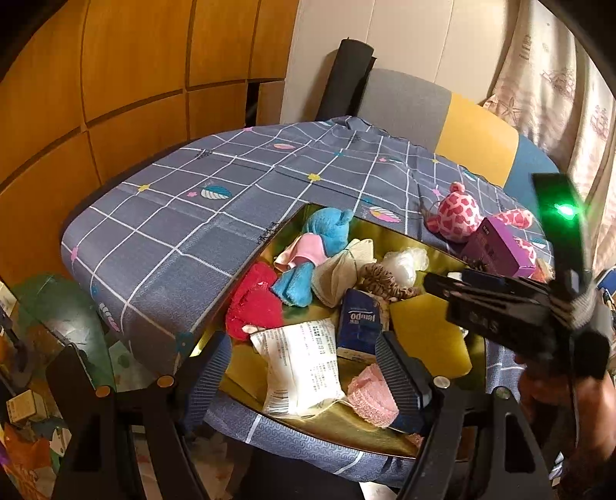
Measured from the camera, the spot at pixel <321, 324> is 230 millimeters away.
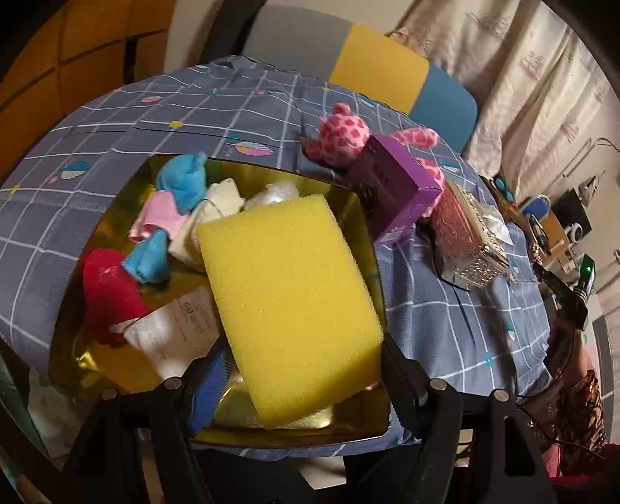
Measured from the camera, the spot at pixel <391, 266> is 317 millimeters away.
